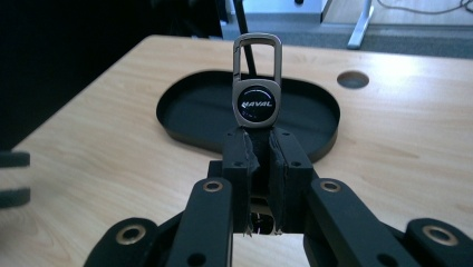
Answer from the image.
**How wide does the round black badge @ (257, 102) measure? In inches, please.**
Around 0.7in, I'd say.

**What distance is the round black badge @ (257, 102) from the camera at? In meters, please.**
The camera is 0.111m from the round black badge @ (257, 102).

